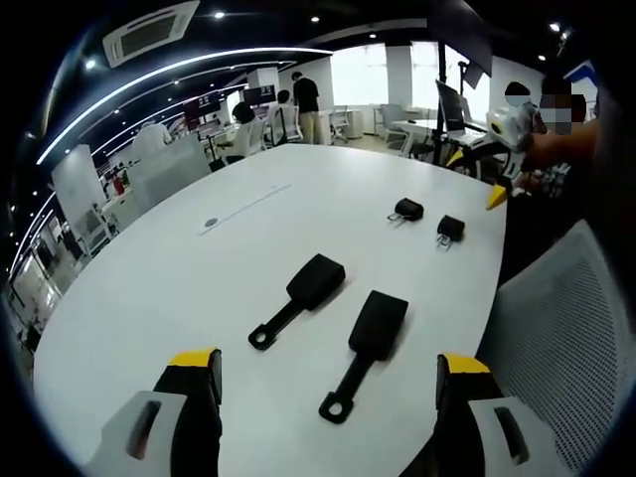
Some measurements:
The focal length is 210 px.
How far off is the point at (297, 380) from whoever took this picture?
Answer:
around 8.0 inches
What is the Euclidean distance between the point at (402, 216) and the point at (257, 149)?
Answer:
around 86.8 inches
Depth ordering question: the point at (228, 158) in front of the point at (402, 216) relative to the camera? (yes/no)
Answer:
no
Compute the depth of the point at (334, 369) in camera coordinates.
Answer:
around 8.3 inches
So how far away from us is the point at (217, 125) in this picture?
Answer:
around 117.4 inches
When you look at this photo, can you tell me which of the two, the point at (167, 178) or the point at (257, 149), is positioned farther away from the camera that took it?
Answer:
the point at (257, 149)
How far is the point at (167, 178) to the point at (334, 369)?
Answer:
around 47.8 inches
